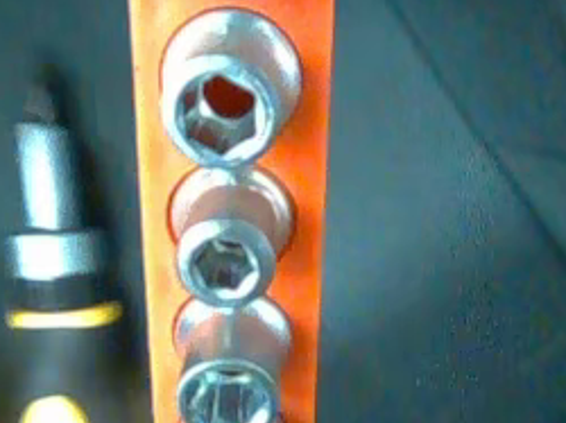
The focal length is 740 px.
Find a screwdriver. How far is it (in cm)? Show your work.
Position in the image: (66, 311)
Edge pixels: (7, 320), (120, 312)
Apparent size = √((120 - 7)² + (320 - 312)²) = 113 px
True size ≈ 2.7 cm
Distance = focal length × true size / apparent size = 740 × 2.7 / 113 = 17.7 cm
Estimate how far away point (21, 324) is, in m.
0.175
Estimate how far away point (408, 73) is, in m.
0.179
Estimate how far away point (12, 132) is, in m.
0.186
